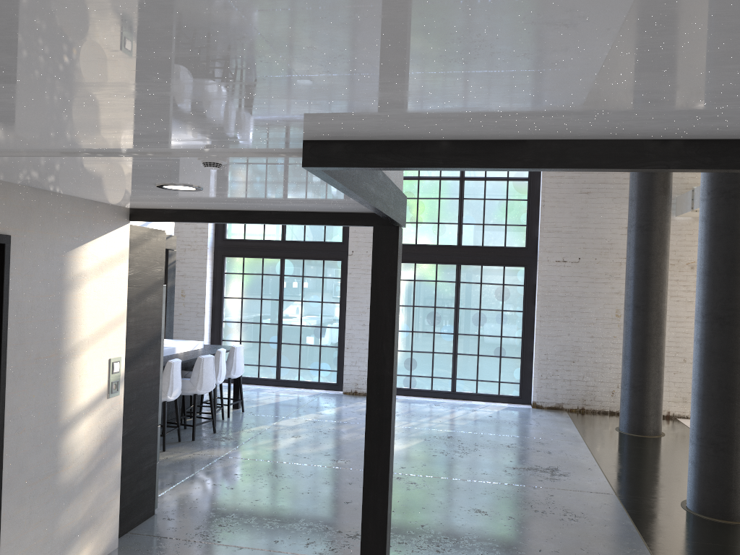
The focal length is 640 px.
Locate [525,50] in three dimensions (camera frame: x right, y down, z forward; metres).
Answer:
(0.28, -0.43, 1.16)

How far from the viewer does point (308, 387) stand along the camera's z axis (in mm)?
10912

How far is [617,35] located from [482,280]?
9.45 meters

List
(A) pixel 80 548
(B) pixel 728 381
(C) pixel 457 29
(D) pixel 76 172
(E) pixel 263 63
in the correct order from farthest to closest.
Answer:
(B) pixel 728 381
(A) pixel 80 548
(D) pixel 76 172
(E) pixel 263 63
(C) pixel 457 29

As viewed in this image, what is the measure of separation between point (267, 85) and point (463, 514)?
14.8 feet

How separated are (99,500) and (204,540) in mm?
803

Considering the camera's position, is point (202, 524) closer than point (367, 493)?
No

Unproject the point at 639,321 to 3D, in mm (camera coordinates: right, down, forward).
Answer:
(3506, 440, 8345)

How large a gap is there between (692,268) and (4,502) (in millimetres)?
9234

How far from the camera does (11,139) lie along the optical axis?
2.15 metres

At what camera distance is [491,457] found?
6.99 metres

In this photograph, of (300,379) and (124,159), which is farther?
(300,379)

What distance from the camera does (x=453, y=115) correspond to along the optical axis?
5.35 feet

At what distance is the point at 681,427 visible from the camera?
8.94 m

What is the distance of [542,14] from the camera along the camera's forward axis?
101 centimetres

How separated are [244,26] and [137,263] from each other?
3749 millimetres

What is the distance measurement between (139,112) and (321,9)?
89 centimetres

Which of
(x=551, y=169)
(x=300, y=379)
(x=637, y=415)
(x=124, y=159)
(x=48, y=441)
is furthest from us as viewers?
(x=300, y=379)

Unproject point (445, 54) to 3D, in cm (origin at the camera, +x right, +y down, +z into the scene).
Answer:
(14, -44, 120)

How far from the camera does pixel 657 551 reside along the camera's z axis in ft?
15.1

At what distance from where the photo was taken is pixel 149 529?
4.64 metres

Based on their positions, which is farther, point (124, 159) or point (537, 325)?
point (537, 325)

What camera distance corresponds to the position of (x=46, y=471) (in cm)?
358
